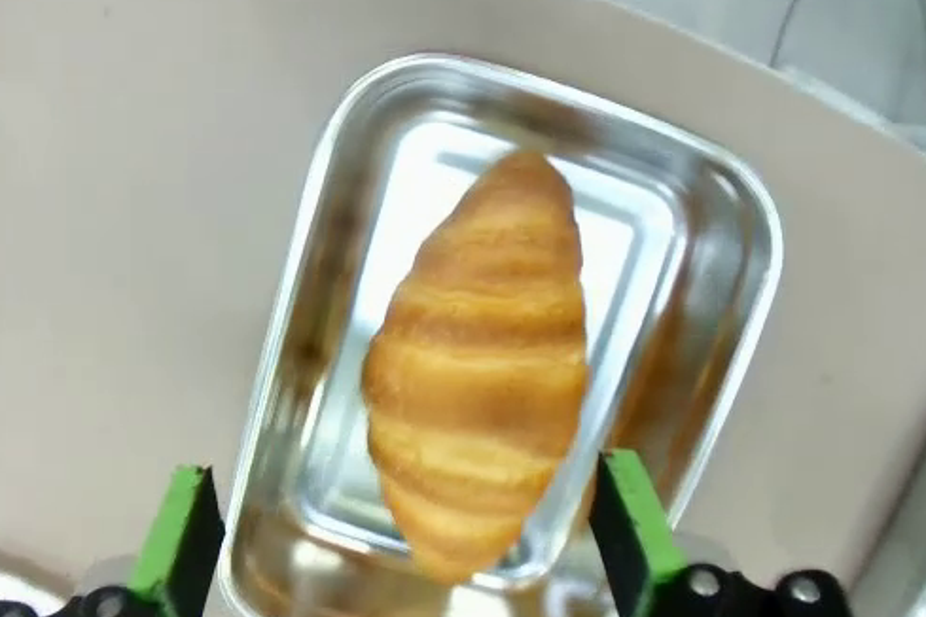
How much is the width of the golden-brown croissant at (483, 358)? Roughly 63 millimetres.
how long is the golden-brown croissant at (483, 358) Roughly 121 millimetres at its longest.
